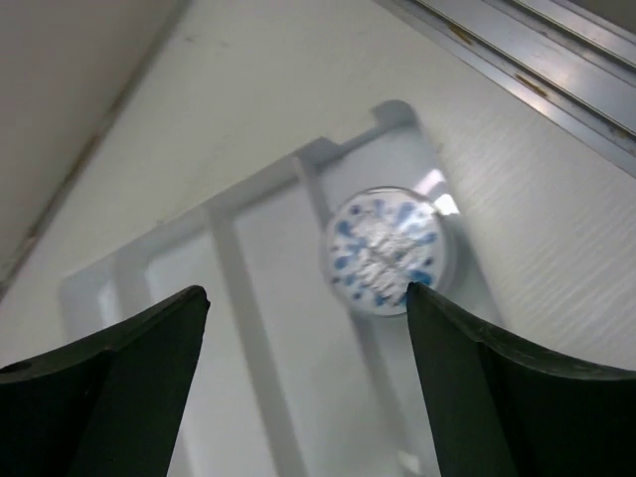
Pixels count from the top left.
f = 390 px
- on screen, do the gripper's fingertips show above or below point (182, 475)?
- above
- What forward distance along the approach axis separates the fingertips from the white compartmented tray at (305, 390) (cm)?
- 1.3 centimetres
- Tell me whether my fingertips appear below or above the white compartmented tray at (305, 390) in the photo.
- above
